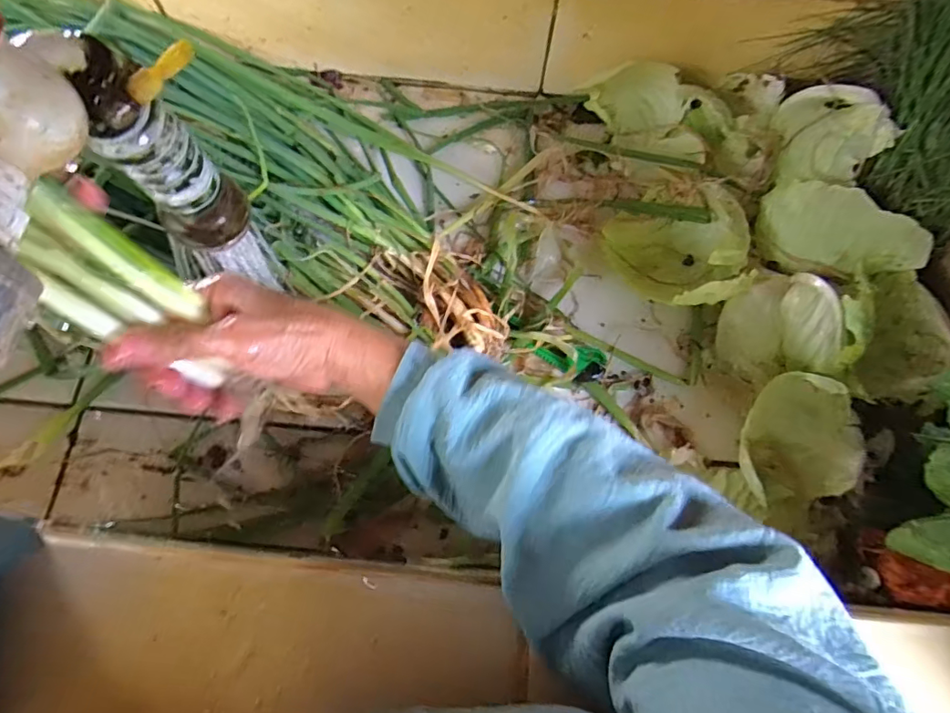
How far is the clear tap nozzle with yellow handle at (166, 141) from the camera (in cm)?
20.5
